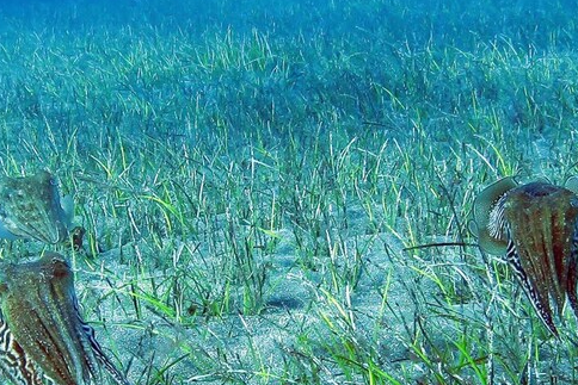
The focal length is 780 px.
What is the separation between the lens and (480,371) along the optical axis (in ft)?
8.11

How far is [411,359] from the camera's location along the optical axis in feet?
9.09

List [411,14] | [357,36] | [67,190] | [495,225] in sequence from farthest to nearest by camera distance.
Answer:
[411,14]
[357,36]
[67,190]
[495,225]

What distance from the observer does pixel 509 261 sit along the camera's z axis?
245cm

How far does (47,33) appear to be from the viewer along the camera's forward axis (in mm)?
15530

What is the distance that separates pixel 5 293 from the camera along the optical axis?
208 centimetres

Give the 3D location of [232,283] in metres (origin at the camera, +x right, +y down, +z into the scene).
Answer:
(-0.27, 0.43, 3.78)

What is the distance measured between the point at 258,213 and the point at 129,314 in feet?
4.38

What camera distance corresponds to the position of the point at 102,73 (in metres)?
10.0

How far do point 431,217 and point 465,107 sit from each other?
2.91 meters

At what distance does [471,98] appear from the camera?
7389mm

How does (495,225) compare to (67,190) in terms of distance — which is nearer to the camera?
(495,225)

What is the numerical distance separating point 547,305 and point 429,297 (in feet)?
4.21

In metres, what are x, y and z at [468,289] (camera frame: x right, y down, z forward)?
(0.74, 0.39, 3.26)

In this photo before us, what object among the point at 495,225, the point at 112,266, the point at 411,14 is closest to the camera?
the point at 495,225

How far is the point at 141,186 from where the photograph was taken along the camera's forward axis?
17.1ft

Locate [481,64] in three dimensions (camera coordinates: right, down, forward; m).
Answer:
(2.12, -1.41, 8.60)

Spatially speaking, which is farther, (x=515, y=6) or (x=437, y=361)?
(x=515, y=6)

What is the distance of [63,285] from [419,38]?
978 centimetres

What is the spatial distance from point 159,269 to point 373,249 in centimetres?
112

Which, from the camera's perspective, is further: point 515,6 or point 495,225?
point 515,6

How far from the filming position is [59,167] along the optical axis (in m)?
5.69

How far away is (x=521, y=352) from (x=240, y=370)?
976mm
